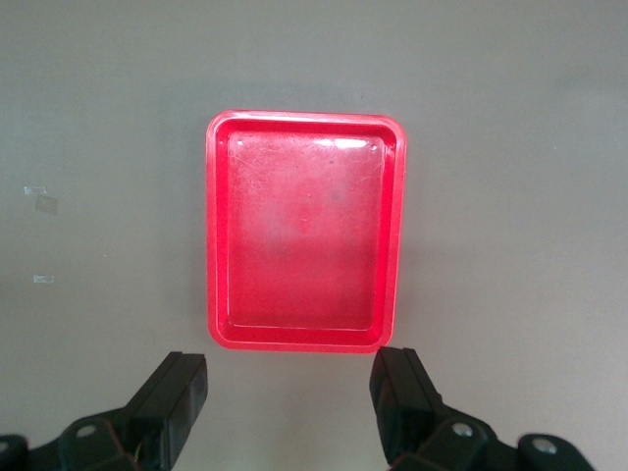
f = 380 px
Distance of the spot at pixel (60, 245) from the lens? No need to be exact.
approx. 55 cm
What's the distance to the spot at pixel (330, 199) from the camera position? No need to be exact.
approx. 54 cm
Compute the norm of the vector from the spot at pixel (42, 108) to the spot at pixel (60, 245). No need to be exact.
approx. 19 cm
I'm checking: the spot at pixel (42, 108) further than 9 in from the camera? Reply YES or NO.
YES
